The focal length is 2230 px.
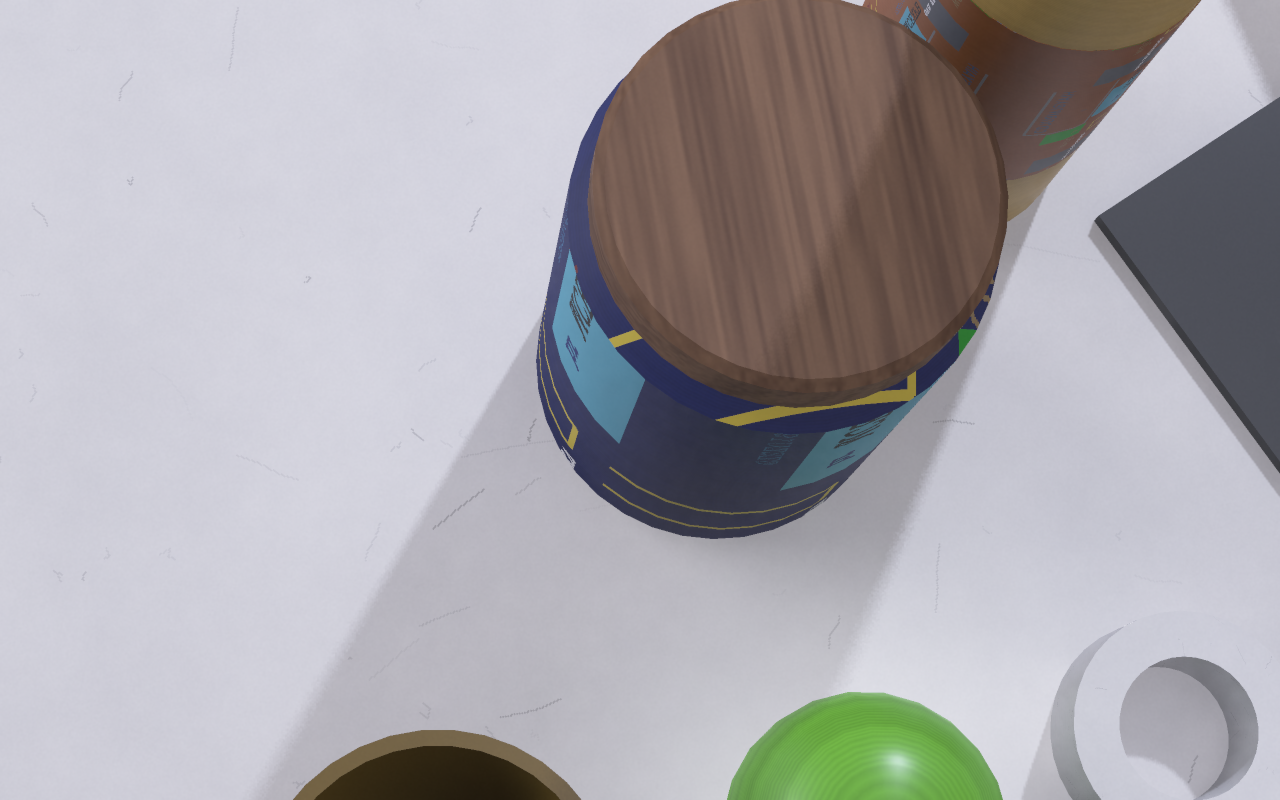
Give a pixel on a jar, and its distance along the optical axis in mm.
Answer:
(765, 262), 394 mm

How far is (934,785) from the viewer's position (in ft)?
1.490

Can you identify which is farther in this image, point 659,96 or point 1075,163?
point 1075,163

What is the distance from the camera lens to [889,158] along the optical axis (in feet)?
1.317

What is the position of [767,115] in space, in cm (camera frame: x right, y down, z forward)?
(2.3, -5.1, 40.1)

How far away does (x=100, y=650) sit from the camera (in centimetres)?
49.8

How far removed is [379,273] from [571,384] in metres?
0.083

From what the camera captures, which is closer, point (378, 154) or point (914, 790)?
point (914, 790)

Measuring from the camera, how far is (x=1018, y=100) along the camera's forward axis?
45.7cm

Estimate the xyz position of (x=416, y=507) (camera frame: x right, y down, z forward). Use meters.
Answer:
(-0.051, 0.025, 0.512)

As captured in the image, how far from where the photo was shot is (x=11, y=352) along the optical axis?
51.2 cm

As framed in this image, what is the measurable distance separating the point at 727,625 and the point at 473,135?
0.433ft

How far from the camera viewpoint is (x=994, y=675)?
1.694 ft

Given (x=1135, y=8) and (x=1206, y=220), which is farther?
(x=1206, y=220)

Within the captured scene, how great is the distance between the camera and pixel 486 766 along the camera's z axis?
426 mm

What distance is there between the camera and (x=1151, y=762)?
515 millimetres

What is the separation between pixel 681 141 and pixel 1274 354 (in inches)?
8.06
